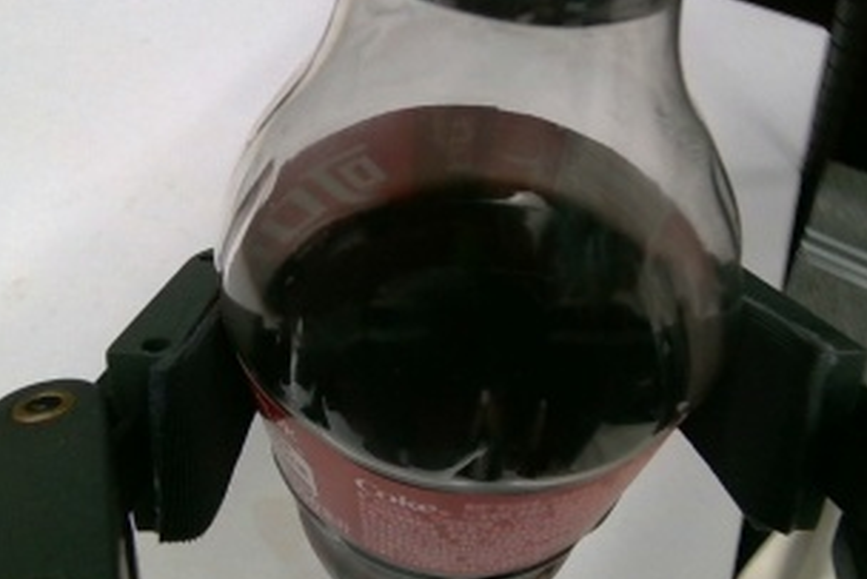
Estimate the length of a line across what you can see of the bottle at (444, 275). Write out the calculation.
Real size ≈ 6.8 cm
Opposite edges: (223, 275), (737, 275)
Size in the image = 737 − 223 = 514 px
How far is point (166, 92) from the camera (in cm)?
31.5
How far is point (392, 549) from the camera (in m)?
0.09
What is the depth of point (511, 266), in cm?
6.6
